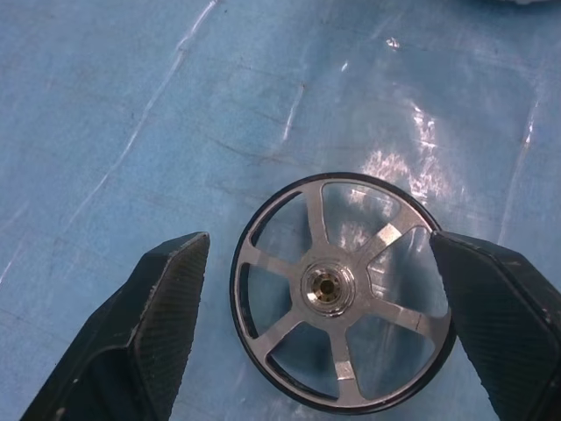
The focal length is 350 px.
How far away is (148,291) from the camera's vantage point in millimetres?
68

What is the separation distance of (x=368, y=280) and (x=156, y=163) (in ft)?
0.387

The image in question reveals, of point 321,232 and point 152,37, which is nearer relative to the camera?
point 321,232

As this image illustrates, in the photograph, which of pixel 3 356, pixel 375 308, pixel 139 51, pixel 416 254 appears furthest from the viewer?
pixel 139 51

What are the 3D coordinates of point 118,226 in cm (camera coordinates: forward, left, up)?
(16.9, 8.0, -0.6)

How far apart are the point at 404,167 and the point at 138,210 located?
12.7cm

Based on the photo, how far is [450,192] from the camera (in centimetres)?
14.8

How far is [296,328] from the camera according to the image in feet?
0.462

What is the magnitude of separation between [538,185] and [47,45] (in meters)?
0.265

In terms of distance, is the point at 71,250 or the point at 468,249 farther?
the point at 71,250

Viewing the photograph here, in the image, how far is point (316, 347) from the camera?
0.452 feet

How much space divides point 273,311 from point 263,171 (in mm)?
64

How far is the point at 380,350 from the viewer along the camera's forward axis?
0.131 metres

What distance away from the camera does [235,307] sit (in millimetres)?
132

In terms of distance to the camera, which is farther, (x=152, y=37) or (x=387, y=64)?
(x=152, y=37)

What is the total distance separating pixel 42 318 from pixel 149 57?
14.5cm

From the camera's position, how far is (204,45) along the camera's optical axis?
0.601 ft

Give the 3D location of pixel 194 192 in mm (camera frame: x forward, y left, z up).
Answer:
(167, 42, 10)

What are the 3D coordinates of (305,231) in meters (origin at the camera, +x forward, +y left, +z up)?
(0.154, -0.010, -0.008)

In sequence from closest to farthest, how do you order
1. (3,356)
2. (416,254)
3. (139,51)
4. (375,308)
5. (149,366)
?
1. (149,366)
2. (375,308)
3. (416,254)
4. (3,356)
5. (139,51)

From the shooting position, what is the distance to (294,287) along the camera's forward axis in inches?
4.74

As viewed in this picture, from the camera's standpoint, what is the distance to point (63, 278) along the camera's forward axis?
16.8 centimetres

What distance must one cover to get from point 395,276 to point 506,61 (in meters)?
0.112
